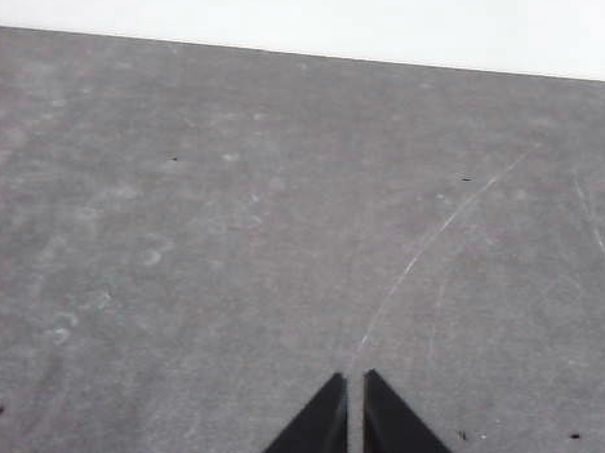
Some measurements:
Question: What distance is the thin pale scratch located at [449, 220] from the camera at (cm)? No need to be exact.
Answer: Roughly 41 cm.

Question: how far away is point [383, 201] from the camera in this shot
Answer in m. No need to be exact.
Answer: Roughly 0.42 m.

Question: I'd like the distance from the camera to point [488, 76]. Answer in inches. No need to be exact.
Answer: Roughly 27 in.

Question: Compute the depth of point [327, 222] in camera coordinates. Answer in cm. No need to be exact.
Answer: Roughly 39 cm.

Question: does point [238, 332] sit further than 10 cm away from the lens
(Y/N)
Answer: Y.

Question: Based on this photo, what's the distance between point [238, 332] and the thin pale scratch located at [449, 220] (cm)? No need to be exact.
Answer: Roughly 18 cm.

